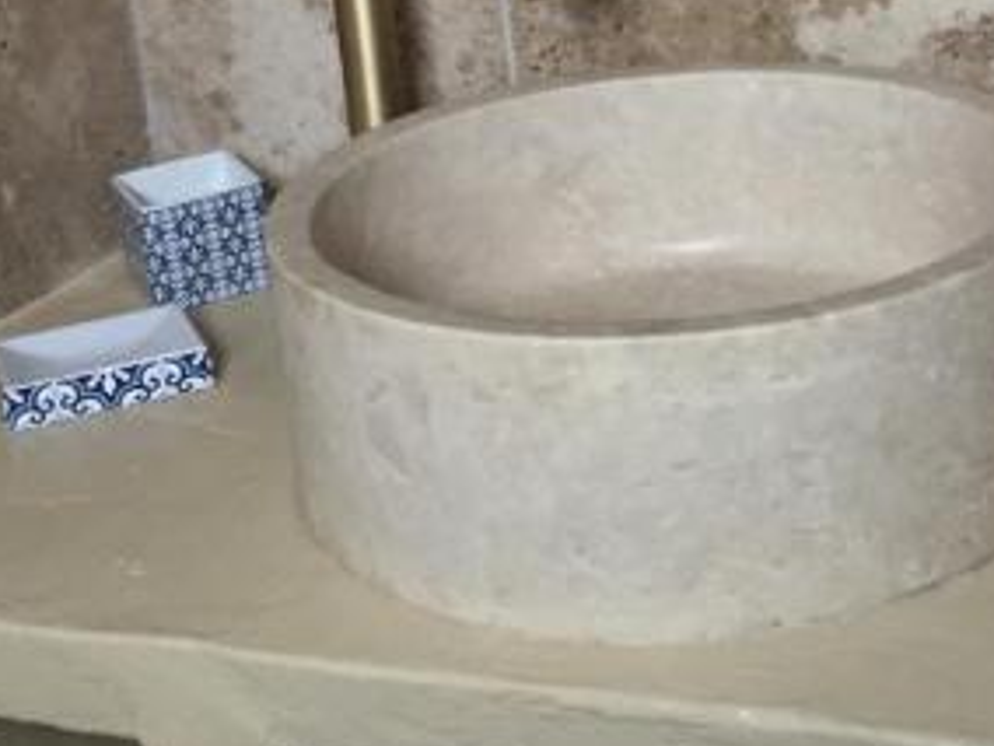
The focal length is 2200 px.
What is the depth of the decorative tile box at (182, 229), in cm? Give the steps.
Endpoints: (192, 153), (191, 311)
True span ≈ 9.7 cm
Apparent span = √((192 - 191)² + (311 - 153)²) = 158 px
Distance from the camera = focal length · true span / apparent span = 2200 · 9.7 / 158 = 135.1 cm
